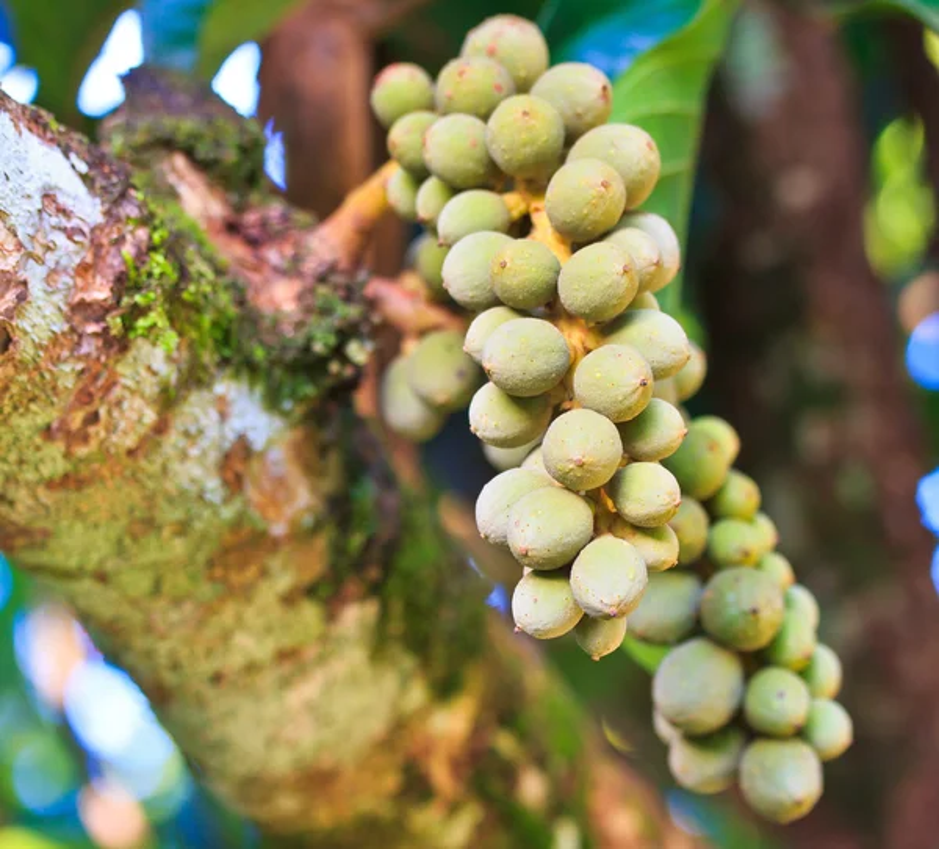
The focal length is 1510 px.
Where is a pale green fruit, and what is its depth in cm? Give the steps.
Location: (698, 686)
Edge pixels: (681, 730), (715, 644)
Size in the image = sqrt((715 - 681)^2 + (730 - 644)^2) = 92 px
Real size ≈ 3.0 cm
Depth = focal length * real size / size in the image = 1510 * 3.0 / 92 = 49.2 cm
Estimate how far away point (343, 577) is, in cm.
58.6
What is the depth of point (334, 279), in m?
0.546
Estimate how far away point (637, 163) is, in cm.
46.1
